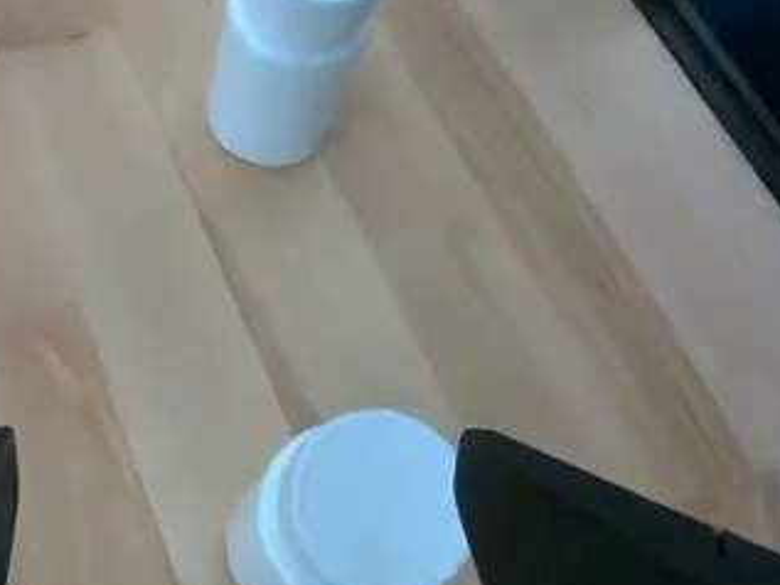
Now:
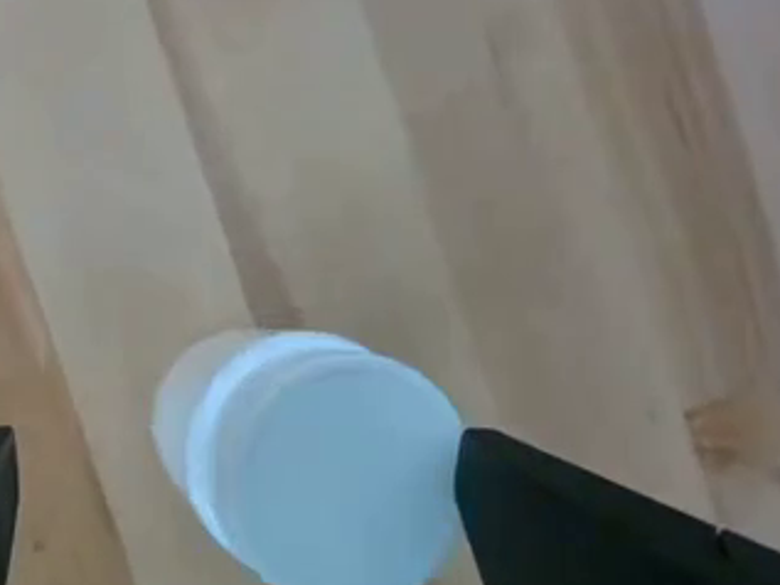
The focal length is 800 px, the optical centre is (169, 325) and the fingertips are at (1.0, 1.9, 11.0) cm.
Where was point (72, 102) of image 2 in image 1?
[150, 291]
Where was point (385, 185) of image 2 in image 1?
[390, 345]
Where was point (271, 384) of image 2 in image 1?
[307, 444]
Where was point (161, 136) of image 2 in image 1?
[216, 313]
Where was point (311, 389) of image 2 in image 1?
[338, 438]
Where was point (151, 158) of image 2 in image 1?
[210, 328]
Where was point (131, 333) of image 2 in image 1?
[200, 458]
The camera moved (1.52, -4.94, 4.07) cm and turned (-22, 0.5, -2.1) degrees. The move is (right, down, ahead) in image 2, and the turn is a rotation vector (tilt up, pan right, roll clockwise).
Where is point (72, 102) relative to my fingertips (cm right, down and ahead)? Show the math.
Match in image 1: (150, 291)
Lens distortion: small
Corrected for the turn = (150, 291) rotated by (22, -0.5, 2.1) degrees = (148, -39)
Parallax in y = -39 - 102 = -141 px
Pixels from centre = -39 - 325 = -364 px
Depth = (focal length * move down - pixels from centre * move ahead) / parallax = (800 * (-4.94) - (-364) * 4.07) / (-141) = (-3952 - (-1481.48)) / (-141) = -2470.52 / (-141) = 17.5 cm
Right of the camera = (x - centre x) * depth / focal length = (72 - 169) * 17.5 / 800 = -2.1 cm
Down from the camera = (y - centre y) * depth / focal length = (102 - 325) * 17.5 / 800 = -4.9 cm
From the fingertips = (right, down, depth) - fingertips = (-2.1, -4.9, 17.5) - (1.0, 1.9, 11.0) = (-3.1, -6.8, 6.5) cm
Is that point where the fingertips would close? no
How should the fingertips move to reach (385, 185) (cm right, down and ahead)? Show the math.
Match in image 1: (390, 345)
Lens distortion: small
Corrected for the turn = (390, 345) rotated by (22, -0.5, 2.1) degrees = (402, 34)
Parallax in y = 34 - 185 = -151 px
Pixels from centre = 34 - 325 = -291 px
Depth = (focal length * move down - pixels from centre * move ahead) / parallax = (800 * (-4.94) - (-291) * 4.07) / (-151) = (-3952 - (-1184.37)) / (-151) = -2767.63 / (-151) = 18.3 cm
Right of the camera = (x - centre x) * depth / focal length = (385 - 169) * 18.3 / 800 = 4.9 cm
Down from the camera = (y - centre y) * depth / focal length = (185 - 325) * 18.3 / 800 = -3.2 cm
From the fingertips = (right, down, depth) - fingertips = (4.9, -3.2, 18.3) - (1.0, 1.9, 11.0) = (3.9, -5.1, 7.3) cm
Is that point where the fingertips would close? no
